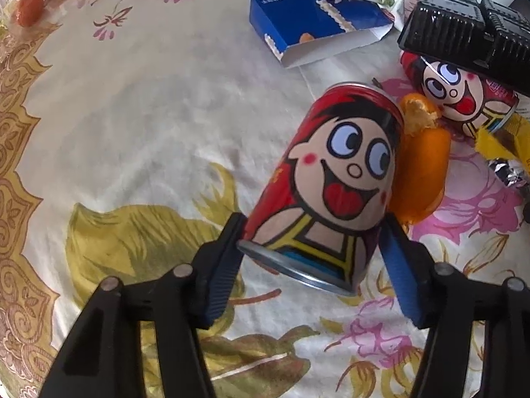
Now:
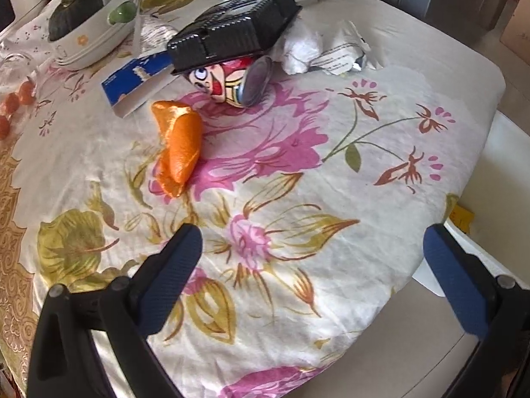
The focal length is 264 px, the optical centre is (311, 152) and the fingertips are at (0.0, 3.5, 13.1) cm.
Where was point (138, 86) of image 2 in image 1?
[334, 35]
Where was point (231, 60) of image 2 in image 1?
[498, 84]
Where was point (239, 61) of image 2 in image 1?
[504, 92]
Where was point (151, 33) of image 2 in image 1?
out of view
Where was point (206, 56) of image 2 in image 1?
[475, 59]
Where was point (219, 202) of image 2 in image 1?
[440, 254]
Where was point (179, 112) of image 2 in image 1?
[431, 120]
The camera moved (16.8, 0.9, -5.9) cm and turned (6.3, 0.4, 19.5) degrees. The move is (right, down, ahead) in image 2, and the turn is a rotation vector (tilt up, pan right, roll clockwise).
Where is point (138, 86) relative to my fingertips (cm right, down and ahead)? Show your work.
Match in image 1: (334, 35)
Lens distortion: too large to triangulate
Depth by eye ≈ 22.1 cm
Right of the camera ≈ -17.7 cm
Down from the camera ≈ -6.7 cm
From the fingertips = (right, down, depth) - fingertips = (-17.7, -6.7, 22.1) - (0.0, 3.5, 13.1) = (-17.7, -10.2, 9.0) cm
Between the fingers? no
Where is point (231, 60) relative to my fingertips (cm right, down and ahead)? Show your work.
Match in image 1: (498, 84)
Lens distortion: too large to triangulate
Depth by eye ≈ 19.9 cm
Right of the camera ≈ -6.5 cm
Down from the camera ≈ -7.5 cm
From the fingertips = (right, down, depth) - fingertips = (-6.5, -7.5, 19.9) - (0.0, 3.5, 13.1) = (-6.5, -11.0, 6.8) cm
Between the fingers? no
